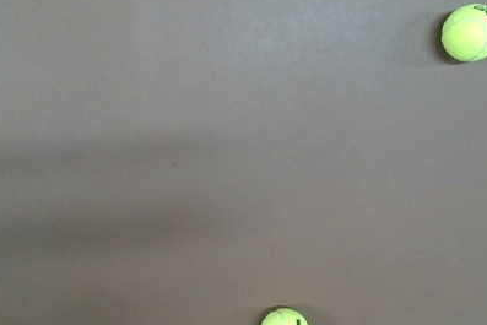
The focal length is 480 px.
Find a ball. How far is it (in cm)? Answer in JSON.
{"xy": [471, 33], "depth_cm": 54.4}
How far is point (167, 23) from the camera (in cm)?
59.1
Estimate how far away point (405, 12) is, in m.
0.589
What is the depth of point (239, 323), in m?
0.678
